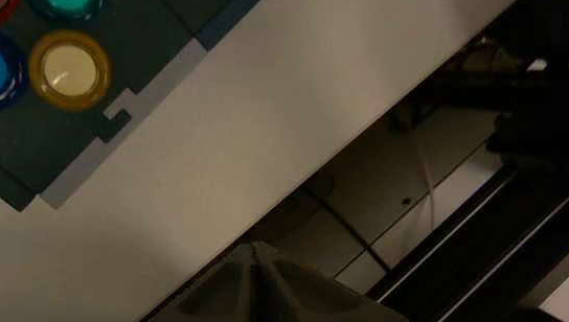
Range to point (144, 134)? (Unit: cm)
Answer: 28.6
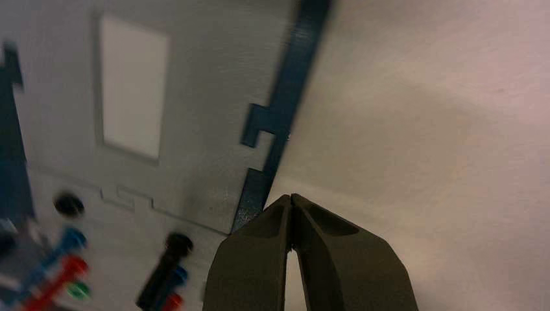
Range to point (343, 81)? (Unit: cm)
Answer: 13.5
